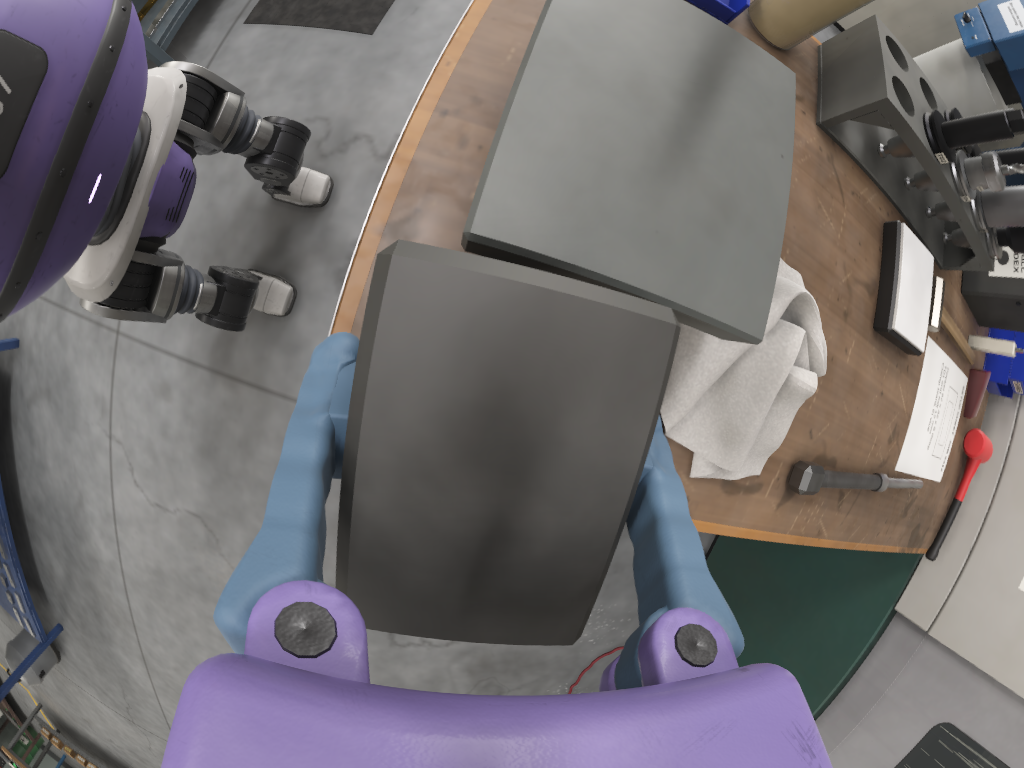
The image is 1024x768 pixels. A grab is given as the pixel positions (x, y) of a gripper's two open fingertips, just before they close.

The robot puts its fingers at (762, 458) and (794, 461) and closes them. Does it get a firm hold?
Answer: No

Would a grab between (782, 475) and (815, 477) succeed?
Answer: Yes

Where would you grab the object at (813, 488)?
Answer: [[792, 494], [808, 455]]

